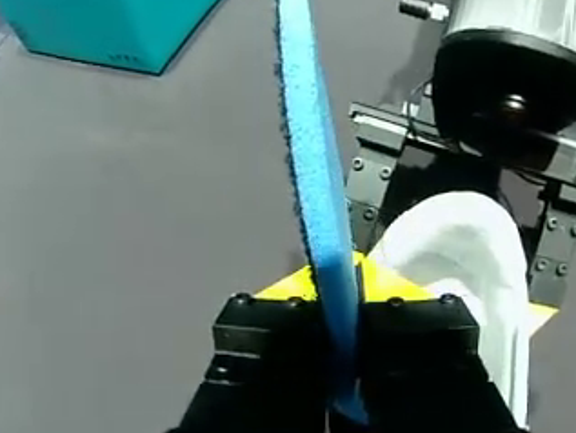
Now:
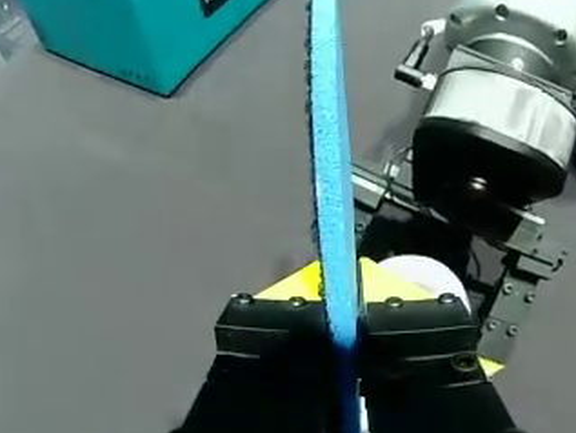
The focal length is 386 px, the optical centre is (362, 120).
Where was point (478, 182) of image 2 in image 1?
[515, 100]
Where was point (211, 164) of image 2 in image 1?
[214, 137]
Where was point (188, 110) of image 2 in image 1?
[182, 85]
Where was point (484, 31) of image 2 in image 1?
out of view
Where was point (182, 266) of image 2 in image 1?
[197, 250]
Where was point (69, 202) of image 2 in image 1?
[70, 202]
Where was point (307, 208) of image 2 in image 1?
hidden
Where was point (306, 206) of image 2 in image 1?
hidden
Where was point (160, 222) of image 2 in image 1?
[168, 207]
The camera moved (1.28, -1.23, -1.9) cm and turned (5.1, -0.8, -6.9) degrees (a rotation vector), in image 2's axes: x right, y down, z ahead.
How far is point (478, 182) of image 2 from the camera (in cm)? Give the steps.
Same point in image 1: (515, 100)
Lens distortion: too large to triangulate
Depth by eye ≈ 14.7 cm
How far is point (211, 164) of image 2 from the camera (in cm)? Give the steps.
Same point in image 1: (214, 137)
Lens distortion: too large to triangulate
Depth by eye ≈ 30.6 cm
